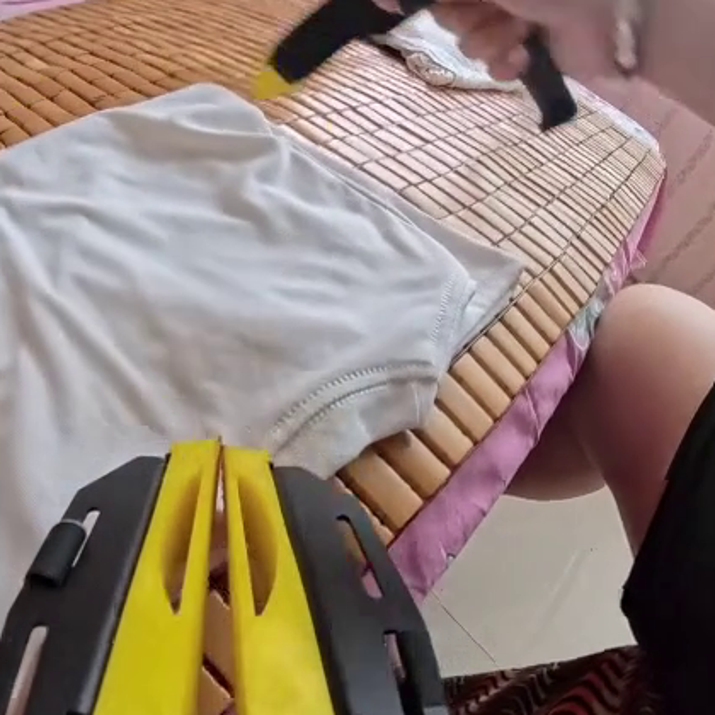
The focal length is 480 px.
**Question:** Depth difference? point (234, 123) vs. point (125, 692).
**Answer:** Approx. 369 mm.

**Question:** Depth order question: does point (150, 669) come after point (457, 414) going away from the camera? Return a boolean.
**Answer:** False

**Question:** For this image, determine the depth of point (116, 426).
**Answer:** Approx. 212 mm.

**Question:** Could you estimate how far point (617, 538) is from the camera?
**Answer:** Approx. 1082 mm.

